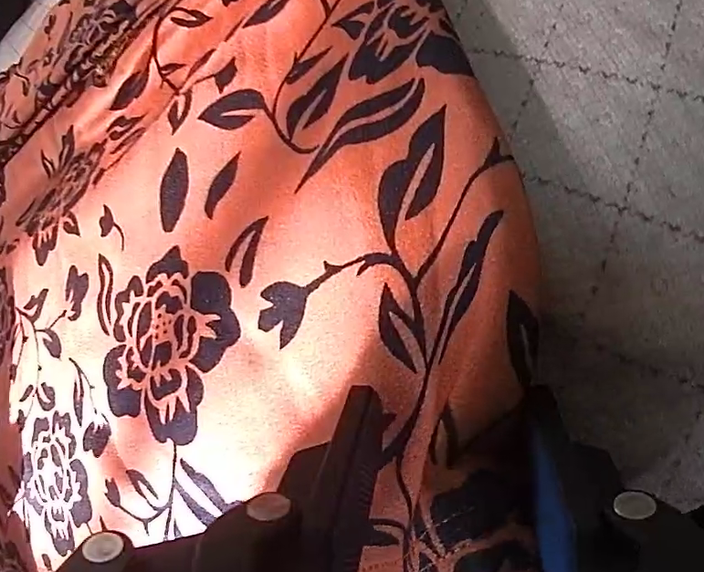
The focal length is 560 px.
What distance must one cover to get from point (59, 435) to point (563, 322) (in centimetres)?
23.1

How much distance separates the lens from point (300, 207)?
171mm

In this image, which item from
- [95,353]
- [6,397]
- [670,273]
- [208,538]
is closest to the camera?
[208,538]

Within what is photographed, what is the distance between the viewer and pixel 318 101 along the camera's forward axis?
7.13 inches

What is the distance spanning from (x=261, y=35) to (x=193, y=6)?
3.21 inches

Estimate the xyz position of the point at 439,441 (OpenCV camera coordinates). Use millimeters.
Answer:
(20, 38, 132)

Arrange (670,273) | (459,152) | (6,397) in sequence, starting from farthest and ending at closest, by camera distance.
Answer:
1. (6,397)
2. (459,152)
3. (670,273)

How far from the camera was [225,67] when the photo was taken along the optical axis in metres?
0.216

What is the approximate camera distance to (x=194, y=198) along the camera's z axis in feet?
0.681

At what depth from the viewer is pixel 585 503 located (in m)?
0.078

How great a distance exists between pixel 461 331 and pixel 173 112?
0.547 feet

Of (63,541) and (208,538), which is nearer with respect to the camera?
(208,538)

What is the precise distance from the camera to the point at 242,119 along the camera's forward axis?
8.10 inches

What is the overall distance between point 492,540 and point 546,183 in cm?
8.9

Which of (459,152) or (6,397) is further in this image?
(6,397)

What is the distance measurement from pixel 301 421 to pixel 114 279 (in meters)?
0.122

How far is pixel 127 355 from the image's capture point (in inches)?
8.39

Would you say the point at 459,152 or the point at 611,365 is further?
the point at 459,152

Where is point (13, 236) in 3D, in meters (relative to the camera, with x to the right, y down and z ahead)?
(-0.220, -0.027, 0.313)

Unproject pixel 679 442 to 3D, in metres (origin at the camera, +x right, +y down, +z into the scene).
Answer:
(0.071, 0.036, 0.106)

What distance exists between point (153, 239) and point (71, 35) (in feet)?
0.926

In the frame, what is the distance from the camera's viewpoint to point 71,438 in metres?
0.231

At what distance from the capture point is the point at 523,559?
11.6 centimetres
